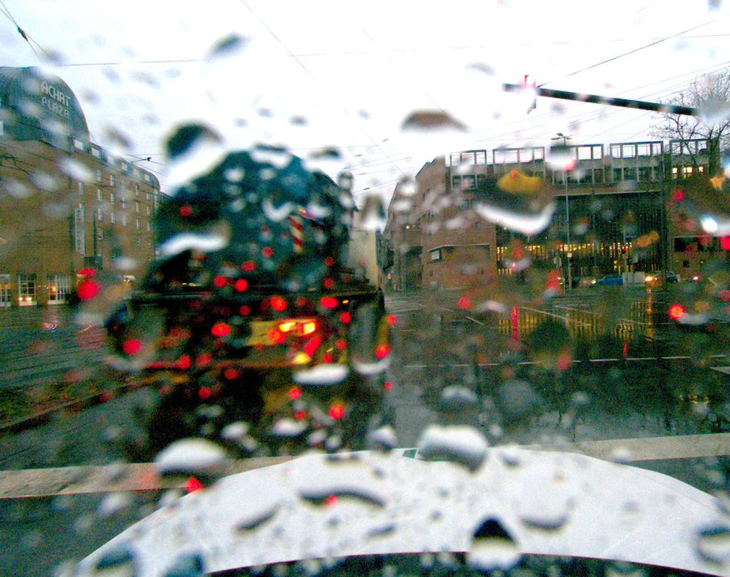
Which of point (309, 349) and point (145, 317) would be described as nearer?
point (309, 349)

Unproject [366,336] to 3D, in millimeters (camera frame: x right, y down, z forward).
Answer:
(99, 1038, 10184)

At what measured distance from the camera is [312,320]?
5886 millimetres

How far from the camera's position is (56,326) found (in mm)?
5679

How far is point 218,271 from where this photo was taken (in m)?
6.83

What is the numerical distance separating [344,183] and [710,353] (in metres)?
7.44

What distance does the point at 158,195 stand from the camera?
642 centimetres

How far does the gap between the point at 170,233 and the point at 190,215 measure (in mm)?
364

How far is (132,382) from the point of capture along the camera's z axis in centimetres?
602

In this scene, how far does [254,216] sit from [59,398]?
133 inches

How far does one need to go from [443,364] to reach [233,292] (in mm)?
3933

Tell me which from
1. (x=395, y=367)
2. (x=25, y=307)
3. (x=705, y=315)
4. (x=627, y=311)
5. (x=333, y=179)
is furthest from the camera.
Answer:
(x=25, y=307)

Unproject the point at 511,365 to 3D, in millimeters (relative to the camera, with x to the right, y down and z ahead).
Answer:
(2596, 1341, 7773)

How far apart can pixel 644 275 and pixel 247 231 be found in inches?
1700

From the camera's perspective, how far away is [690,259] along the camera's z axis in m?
57.7

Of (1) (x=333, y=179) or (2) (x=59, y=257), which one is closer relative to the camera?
(1) (x=333, y=179)

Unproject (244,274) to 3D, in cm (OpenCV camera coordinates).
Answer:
(-166, -20, 683)

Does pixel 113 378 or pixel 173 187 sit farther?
pixel 173 187

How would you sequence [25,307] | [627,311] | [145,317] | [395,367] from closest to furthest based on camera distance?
[145,317], [395,367], [627,311], [25,307]

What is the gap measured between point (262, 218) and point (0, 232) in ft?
219

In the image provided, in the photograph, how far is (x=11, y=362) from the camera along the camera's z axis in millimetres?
12354

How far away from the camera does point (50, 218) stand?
6096 centimetres

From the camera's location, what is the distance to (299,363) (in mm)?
5393
